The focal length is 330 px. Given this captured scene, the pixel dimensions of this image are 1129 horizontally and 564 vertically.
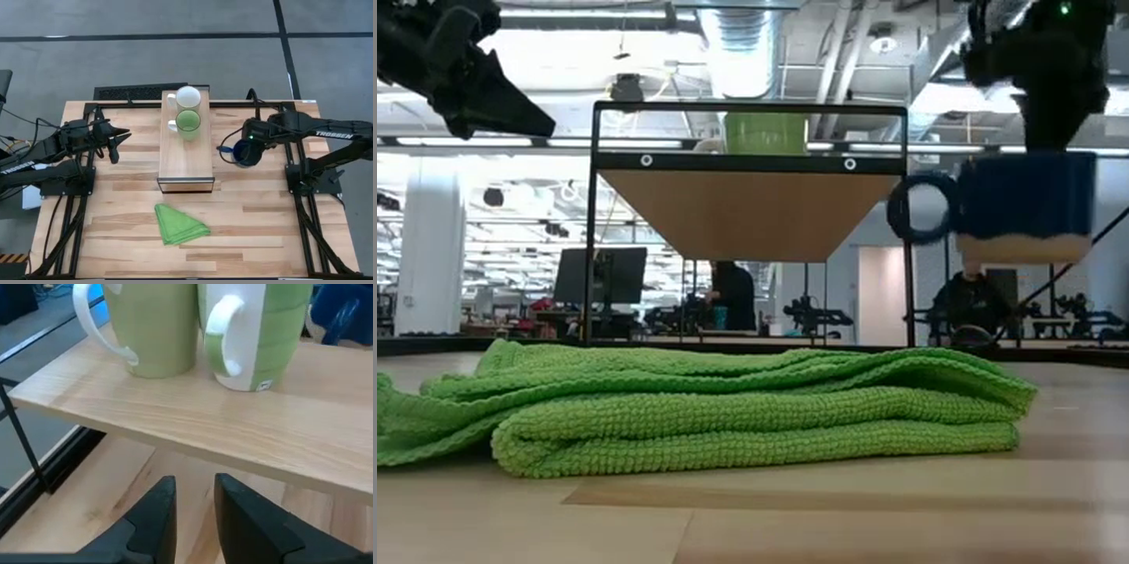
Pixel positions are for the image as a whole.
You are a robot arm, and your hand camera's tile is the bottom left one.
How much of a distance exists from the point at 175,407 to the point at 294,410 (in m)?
0.097

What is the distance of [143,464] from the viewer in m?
0.421

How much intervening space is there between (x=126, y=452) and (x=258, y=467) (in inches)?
9.78

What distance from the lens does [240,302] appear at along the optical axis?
22.8 cm

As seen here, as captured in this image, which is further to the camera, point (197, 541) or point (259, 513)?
point (197, 541)

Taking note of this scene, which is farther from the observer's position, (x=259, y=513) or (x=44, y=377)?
(x=44, y=377)

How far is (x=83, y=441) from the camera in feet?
1.462

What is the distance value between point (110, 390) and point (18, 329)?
316.5 centimetres

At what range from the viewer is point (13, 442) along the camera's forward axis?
1739 millimetres

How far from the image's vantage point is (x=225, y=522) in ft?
0.298

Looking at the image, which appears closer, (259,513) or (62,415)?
(259,513)

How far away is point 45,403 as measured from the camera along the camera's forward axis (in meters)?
0.289

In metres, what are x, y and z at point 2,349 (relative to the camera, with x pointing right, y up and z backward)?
(-1.550, 0.631, -2.652)

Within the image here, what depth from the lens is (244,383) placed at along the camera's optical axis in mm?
284

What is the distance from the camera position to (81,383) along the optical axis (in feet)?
1.025

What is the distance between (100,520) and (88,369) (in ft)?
0.542

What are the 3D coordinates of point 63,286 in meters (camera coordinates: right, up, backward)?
(-1.484, 1.649, -3.851)
